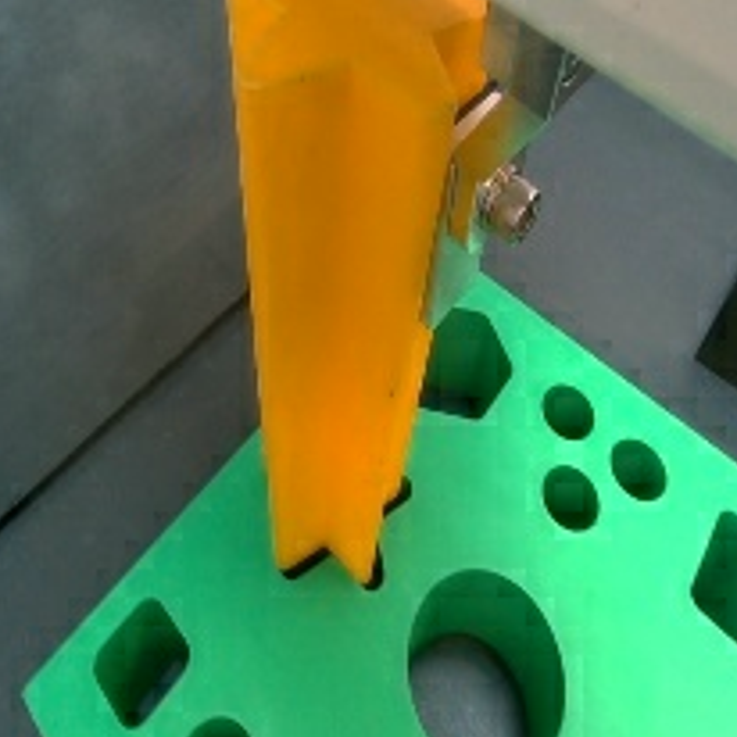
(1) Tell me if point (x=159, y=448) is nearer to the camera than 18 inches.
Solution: yes
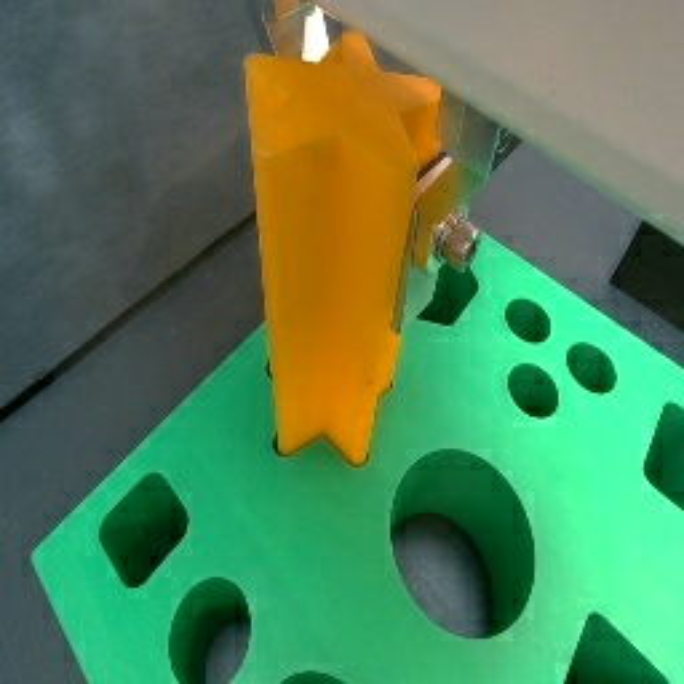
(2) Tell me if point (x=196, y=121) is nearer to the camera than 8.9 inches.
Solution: no
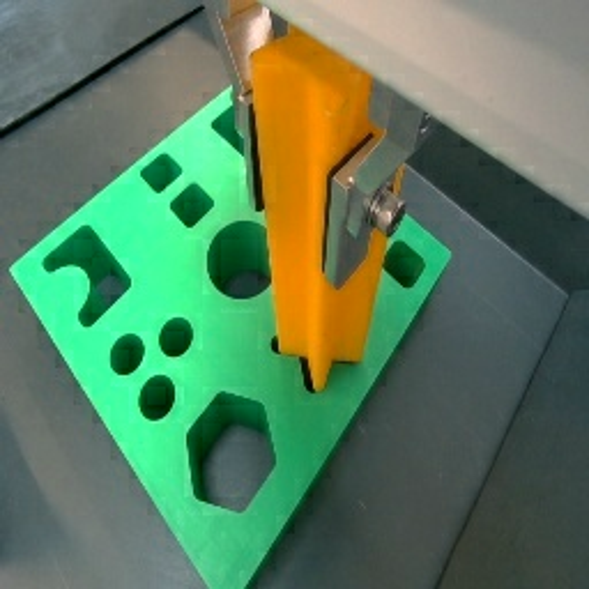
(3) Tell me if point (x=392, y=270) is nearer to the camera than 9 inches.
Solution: no
